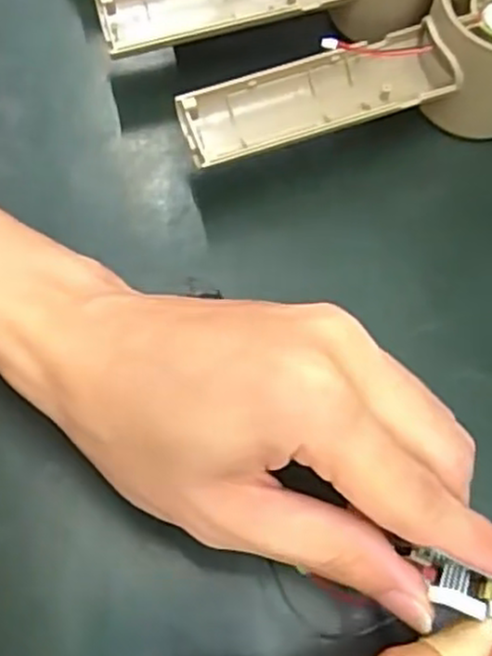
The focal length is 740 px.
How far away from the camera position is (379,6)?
0.307m

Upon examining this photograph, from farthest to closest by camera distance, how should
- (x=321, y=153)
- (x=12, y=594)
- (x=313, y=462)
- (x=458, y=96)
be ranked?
1. (x=321, y=153)
2. (x=458, y=96)
3. (x=12, y=594)
4. (x=313, y=462)

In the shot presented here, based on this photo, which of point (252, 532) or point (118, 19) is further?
point (118, 19)

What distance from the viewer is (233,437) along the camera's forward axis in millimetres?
179

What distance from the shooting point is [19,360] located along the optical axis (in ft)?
0.695

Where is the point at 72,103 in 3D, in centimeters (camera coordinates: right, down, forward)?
(-7.7, -9.9, 31.8)

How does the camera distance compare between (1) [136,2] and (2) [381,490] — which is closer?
(2) [381,490]

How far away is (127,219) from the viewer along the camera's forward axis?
0.997 ft

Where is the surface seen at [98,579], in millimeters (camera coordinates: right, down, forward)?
(-52, 88, 260)

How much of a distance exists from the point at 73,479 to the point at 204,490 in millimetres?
93

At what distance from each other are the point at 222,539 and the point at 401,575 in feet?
0.156

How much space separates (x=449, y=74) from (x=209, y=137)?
0.096m

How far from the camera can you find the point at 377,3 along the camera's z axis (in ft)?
1.002

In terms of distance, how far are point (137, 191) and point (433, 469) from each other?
172mm

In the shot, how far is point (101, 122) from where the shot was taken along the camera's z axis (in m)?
0.315

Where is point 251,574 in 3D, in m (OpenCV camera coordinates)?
(0.001, 0.086, 0.263)

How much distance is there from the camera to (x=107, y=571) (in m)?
0.261

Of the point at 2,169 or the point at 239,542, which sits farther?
the point at 2,169

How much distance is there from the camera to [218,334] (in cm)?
19.1

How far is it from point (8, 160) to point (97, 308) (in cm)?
13.0

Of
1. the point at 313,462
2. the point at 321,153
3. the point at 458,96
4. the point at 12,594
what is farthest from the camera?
the point at 321,153

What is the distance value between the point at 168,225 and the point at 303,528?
151 mm

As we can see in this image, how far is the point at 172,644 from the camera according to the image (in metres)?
0.254
